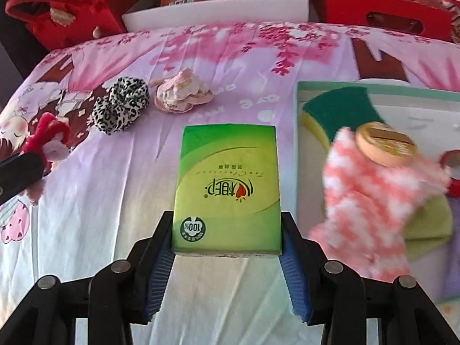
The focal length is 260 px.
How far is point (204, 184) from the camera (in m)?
0.112
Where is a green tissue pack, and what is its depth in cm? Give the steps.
Pixel: (227, 195)
Endpoints: (176, 190), (278, 190)
Apparent span = 278 - 176 = 102 px
Physical span ≈ 4.5 cm
Depth = focal length * physical span / apparent span = 260 * 4.5 / 102 = 11.5 cm
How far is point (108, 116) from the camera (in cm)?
27.9
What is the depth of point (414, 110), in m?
0.249
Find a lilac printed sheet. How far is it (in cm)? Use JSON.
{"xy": [224, 313], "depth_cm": 16.9}
